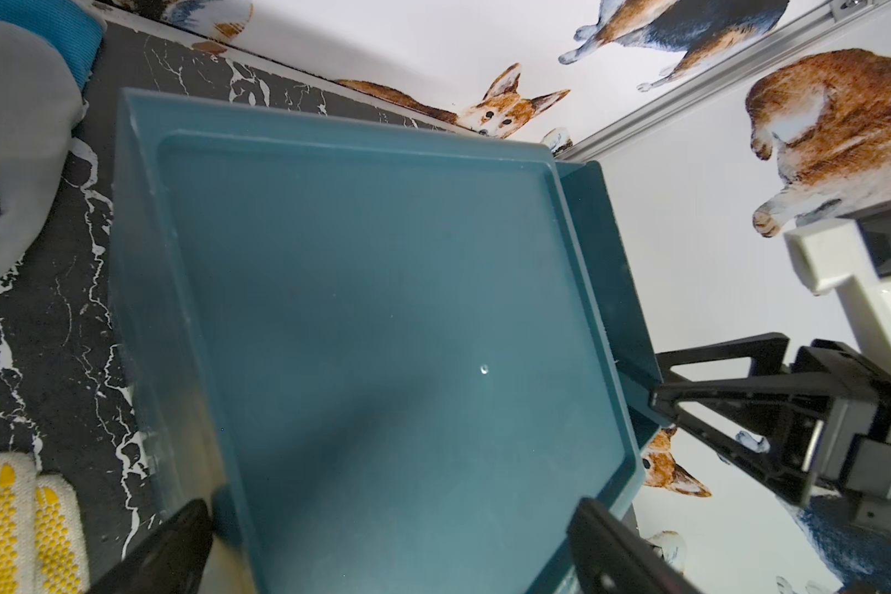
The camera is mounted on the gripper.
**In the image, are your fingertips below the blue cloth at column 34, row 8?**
Yes.

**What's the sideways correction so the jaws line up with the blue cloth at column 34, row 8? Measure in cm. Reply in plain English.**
The sideways correction needed to align the end effector with the blue cloth at column 34, row 8 is 24.0 cm left.

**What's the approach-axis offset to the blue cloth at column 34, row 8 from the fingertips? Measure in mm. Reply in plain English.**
The approach depth from the fingertips to the blue cloth at column 34, row 8 is about 241 mm.

